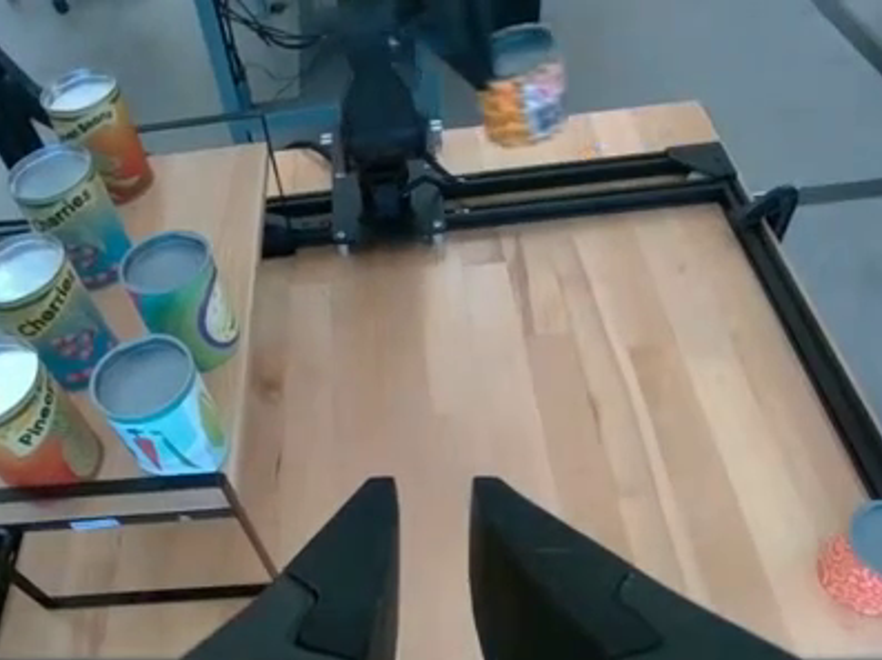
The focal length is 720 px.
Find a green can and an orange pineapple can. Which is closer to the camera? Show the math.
Green can: pixel (169, 267), depth ≈ 49.2 cm
Orange pineapple can: pixel (85, 110), depth ≈ 60.2 cm
Comparison: 49.2 < 60.2
Closer: green can
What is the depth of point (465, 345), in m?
0.714
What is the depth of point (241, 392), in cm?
52.3
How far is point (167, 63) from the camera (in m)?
2.814
